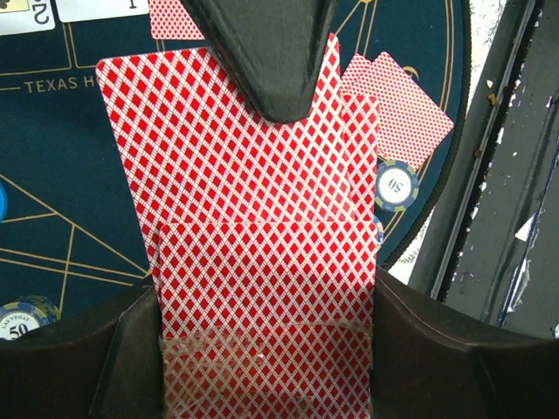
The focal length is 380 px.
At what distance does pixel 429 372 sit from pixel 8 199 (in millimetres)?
295

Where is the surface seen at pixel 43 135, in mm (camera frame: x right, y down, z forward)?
(-169, -53, 267)

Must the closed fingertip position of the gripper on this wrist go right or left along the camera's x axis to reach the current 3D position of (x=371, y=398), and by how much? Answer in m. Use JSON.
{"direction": "right", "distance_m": 0.031}

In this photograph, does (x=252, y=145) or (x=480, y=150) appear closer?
(x=252, y=145)

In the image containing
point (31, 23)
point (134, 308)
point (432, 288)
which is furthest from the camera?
point (432, 288)

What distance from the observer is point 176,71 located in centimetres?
9.5

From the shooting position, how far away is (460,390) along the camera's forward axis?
0.203 feet

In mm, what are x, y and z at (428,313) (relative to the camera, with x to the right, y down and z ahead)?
(35, 24, 86)

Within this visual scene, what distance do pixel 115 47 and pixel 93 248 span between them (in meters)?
0.15

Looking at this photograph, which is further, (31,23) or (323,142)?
(31,23)

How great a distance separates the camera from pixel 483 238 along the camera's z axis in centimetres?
33.4

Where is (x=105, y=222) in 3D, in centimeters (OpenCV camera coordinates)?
(-12.8, 0.9, 27.5)

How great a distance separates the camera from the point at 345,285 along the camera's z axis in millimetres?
111

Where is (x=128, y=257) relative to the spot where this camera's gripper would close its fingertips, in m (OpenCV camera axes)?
(-0.110, 0.015, 0.129)

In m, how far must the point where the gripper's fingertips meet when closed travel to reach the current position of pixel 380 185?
0.17

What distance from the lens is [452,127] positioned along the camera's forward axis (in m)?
0.32

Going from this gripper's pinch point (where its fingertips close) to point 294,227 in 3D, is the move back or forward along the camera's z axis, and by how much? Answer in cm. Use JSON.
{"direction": "back", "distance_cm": 4.2}

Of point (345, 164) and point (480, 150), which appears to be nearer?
point (345, 164)

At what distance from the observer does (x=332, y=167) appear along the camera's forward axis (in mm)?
109

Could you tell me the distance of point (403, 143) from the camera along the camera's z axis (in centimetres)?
31.3

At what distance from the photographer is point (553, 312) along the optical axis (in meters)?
0.34

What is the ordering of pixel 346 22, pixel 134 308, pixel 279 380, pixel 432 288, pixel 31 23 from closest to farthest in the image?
pixel 134 308
pixel 279 380
pixel 31 23
pixel 346 22
pixel 432 288

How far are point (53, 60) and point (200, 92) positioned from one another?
235 millimetres

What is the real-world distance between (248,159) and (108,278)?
21.9 centimetres

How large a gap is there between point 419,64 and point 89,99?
26.4 cm

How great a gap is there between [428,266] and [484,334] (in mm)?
280

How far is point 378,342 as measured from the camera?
4.27 inches
